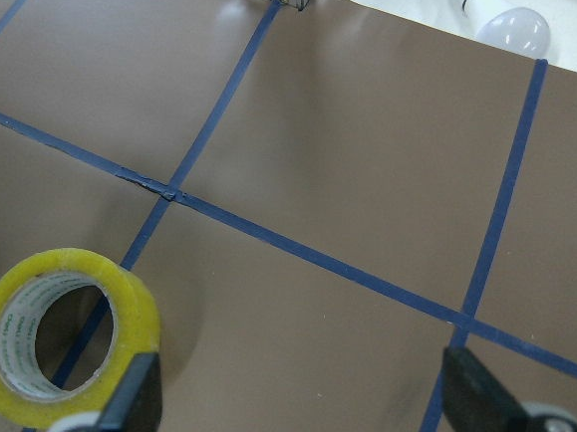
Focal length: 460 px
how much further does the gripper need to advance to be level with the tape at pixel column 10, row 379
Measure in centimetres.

12.4

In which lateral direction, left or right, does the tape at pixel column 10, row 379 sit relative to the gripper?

left

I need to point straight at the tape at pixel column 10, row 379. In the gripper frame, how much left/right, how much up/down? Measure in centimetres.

17.5 to the left, then 7.4 down

